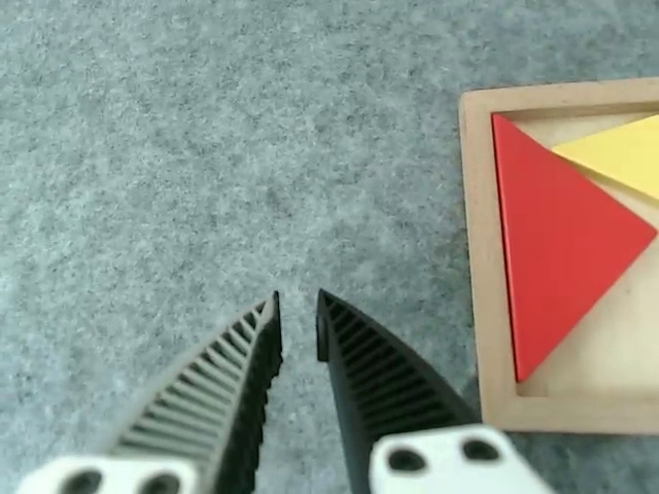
What distance is the tray at column 476, row 258 from the camera at? A rough figure will do. -> 16 cm
Guess how far the spot at pixel column 63, row 175 is from the lens. A rough figure will do. -> 21 cm
is the spot at pixel column 472, row 90 nearer to camera compared to the spot at pixel column 556, row 406
Return a boolean. -> False
The spot at pixel column 223, row 470 is how far from the camera? A rough figure will do. -> 8 cm
Does the camera see the spot at pixel column 169, row 354 at a greater distance than the spot at pixel column 153, row 148? Return a boolean. -> False
what is distance of the spot at pixel column 333, row 149 to the camera
A rough figure will do. -> 19 cm
